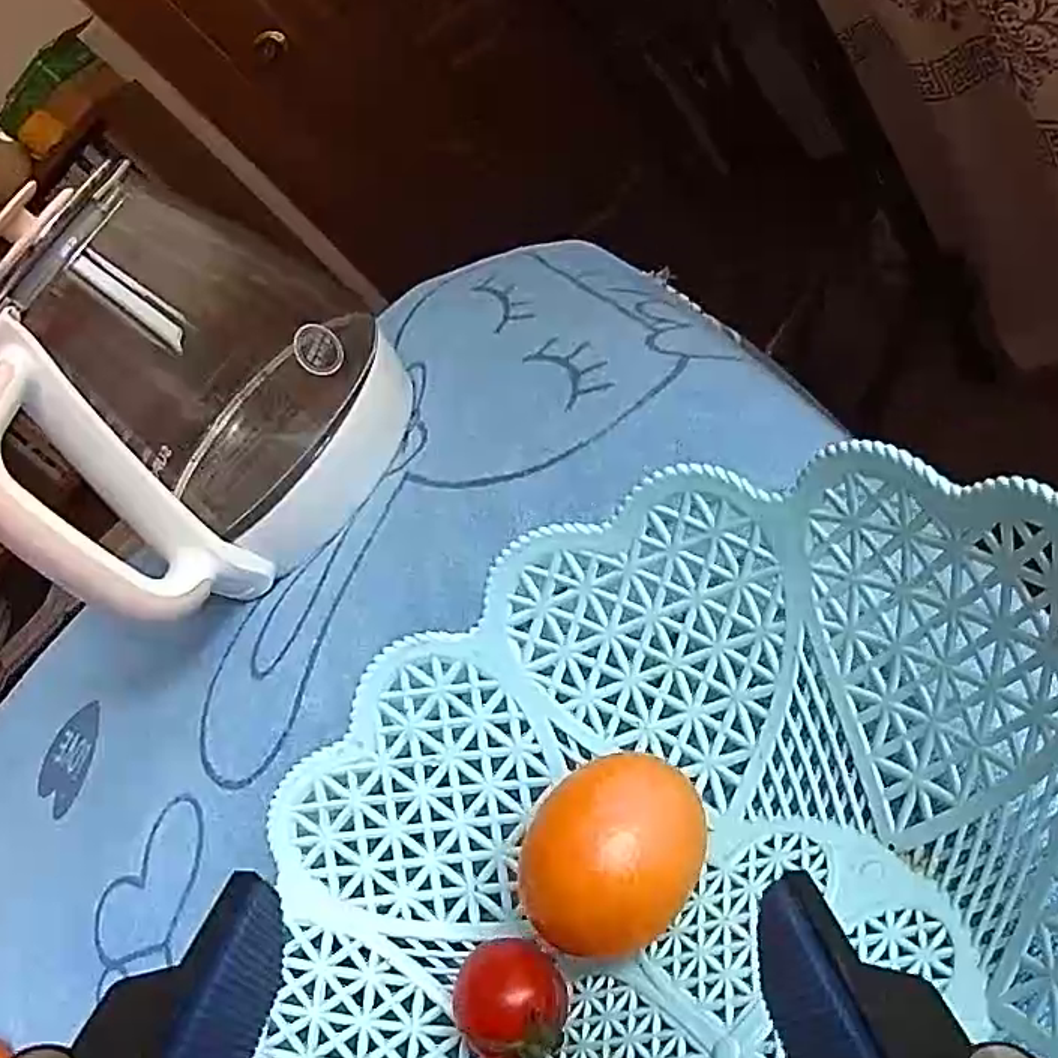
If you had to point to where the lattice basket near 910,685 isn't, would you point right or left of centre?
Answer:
Left.
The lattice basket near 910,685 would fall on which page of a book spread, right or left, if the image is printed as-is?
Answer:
Right.
